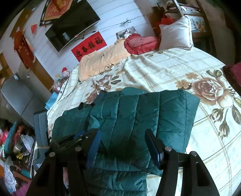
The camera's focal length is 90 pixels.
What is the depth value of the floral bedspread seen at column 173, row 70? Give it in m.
That's 0.332 metres.
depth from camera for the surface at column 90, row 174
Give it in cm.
Approximately 18.0 centimetres.
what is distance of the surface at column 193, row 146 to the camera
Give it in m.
It's roughly 0.144 metres from the lens.
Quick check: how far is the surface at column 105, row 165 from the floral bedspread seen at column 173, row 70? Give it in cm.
They're about 41.9 centimetres apart.
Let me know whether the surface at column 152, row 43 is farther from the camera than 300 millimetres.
Yes
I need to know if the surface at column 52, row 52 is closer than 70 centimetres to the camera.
No
